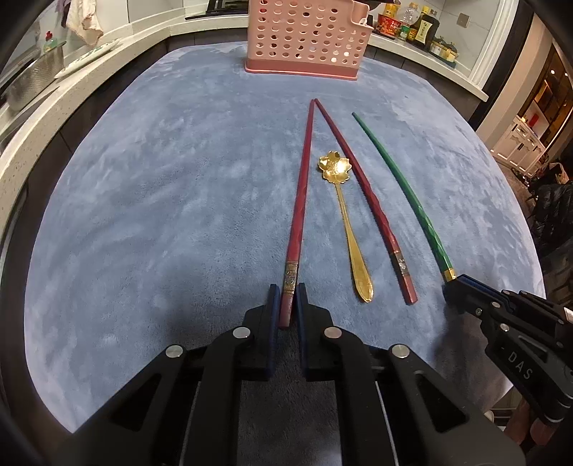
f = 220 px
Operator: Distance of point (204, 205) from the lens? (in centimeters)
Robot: 14.8 cm
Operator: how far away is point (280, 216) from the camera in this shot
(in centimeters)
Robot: 15.1 cm
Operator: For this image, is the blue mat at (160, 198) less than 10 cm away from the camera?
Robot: no
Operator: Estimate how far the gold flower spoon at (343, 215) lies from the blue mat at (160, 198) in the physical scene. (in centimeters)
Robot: 13.9 cm
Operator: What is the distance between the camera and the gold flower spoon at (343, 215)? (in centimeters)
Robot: 15.8 cm
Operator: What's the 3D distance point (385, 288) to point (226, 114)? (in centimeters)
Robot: 21.7 cm
